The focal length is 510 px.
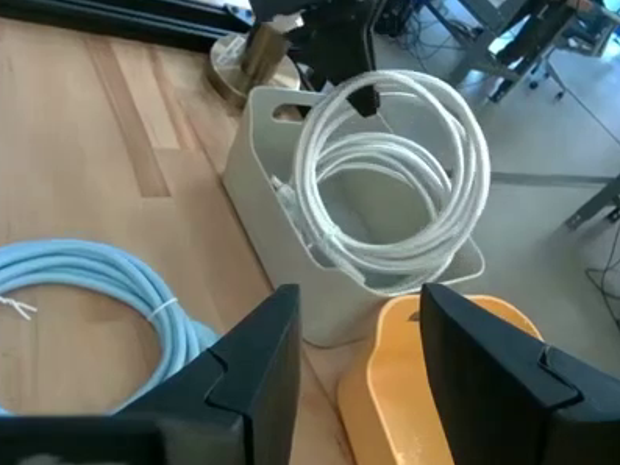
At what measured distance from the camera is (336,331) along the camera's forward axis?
344 millimetres

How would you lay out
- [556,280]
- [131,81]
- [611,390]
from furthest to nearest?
[556,280] → [131,81] → [611,390]

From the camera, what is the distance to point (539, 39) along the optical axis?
10.373 ft

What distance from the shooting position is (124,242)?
0.338 m

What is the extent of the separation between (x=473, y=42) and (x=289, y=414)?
3.500m

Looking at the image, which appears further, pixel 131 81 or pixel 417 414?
pixel 131 81

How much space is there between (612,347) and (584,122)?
2.479m

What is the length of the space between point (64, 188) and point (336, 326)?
20.4cm

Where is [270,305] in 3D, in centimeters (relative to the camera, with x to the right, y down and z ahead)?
(-0.7, 1.3, 9.5)

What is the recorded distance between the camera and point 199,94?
48.3 cm

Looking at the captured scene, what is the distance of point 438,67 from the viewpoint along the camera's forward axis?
10.734ft

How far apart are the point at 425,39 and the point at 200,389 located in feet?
12.240

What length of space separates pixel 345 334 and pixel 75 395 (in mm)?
168

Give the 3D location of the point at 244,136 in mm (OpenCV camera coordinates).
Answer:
(-49, -71, 379)

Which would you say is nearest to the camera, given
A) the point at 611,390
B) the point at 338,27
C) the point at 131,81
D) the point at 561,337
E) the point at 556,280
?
the point at 611,390

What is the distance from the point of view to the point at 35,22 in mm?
433

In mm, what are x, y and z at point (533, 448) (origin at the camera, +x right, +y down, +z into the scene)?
(30, 29, 66)

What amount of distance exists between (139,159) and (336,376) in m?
0.219

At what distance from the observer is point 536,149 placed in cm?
322.2

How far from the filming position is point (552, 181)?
2990 millimetres

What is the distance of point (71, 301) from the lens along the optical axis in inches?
11.62

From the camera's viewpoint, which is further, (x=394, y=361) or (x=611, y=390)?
(x=394, y=361)

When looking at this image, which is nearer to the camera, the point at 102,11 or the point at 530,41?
the point at 102,11
